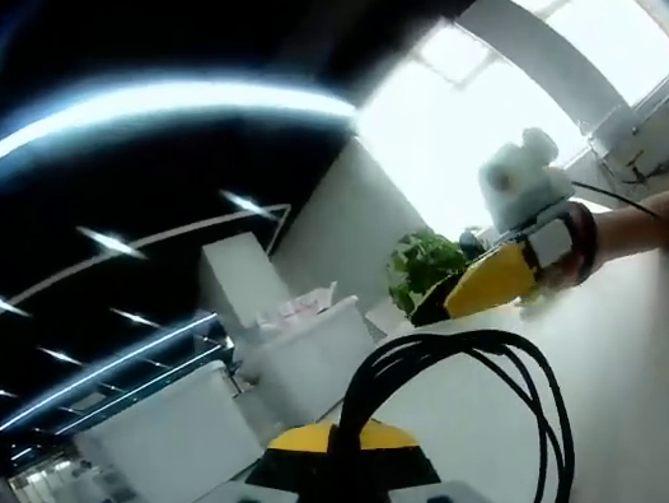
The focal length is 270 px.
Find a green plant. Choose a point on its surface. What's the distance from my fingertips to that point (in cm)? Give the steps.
Where the fingertips would meet: pixel (340, 394), depth: about 12.4 cm
Green plant: pixel (425, 259), depth: about 90.1 cm
Ahead = object depth - fingertip depth = 90.1 - 12.4 = 77.7 cm
Right of the fingertips: about 28.0 cm
Down from the fingertips: about -15.9 cm
Total distance = sqrt(ahead^2 + right^2 + down^2) = sqrt(77.7^2 + 28.0^2 + (-15.9)^2) = 84.1 cm
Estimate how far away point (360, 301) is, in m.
3.43
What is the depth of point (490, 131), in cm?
179.8
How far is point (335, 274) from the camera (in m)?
3.58
